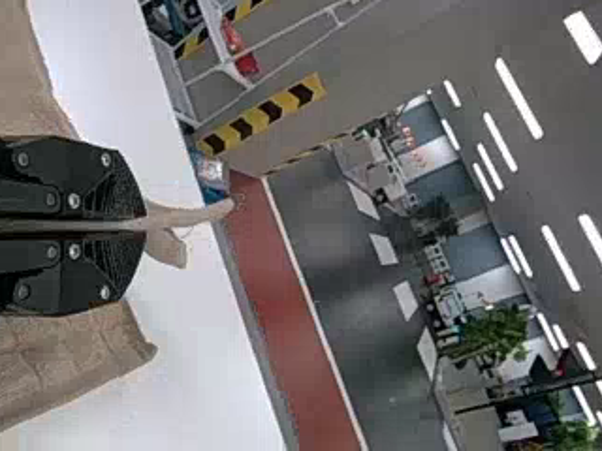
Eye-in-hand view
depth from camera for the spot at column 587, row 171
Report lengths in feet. about 15.3 ft
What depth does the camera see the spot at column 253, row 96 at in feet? about 7.2 ft
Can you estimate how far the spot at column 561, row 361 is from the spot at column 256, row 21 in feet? about 18.8 ft
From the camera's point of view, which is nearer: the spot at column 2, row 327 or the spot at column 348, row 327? the spot at column 2, row 327
